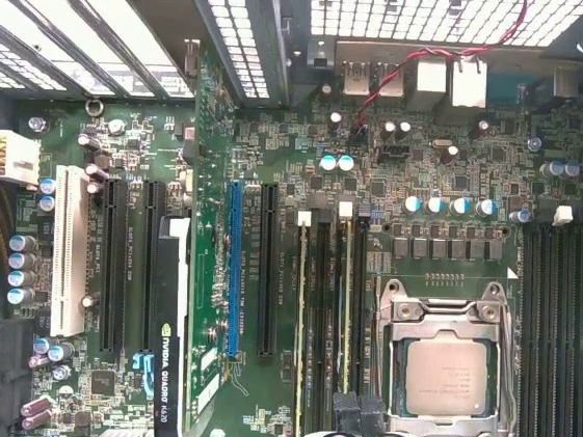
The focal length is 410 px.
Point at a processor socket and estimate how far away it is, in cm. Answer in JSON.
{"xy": [447, 363], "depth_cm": 21.8}
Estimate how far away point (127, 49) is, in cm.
16.6
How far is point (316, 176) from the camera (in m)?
0.223
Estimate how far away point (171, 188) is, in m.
0.220
